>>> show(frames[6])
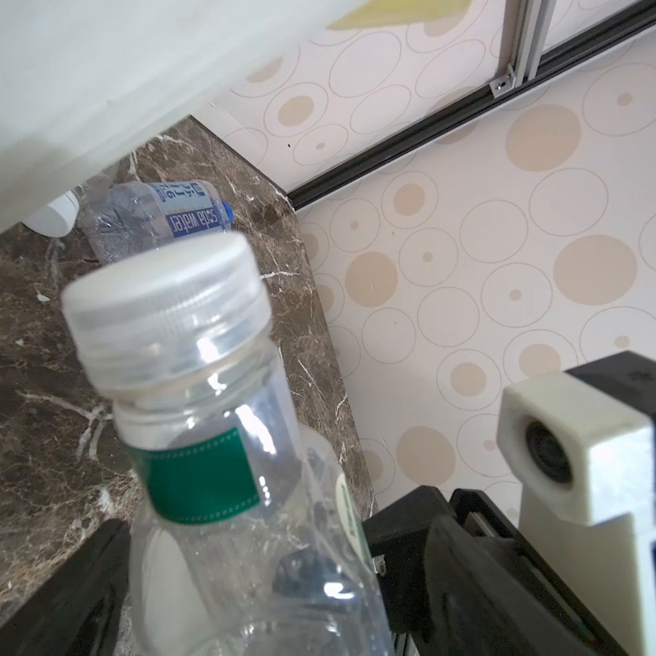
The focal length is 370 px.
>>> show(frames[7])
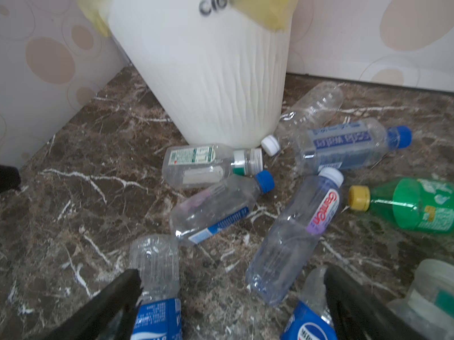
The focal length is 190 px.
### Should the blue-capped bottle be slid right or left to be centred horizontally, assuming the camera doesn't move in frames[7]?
left

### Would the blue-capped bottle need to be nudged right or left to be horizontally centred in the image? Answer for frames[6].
right

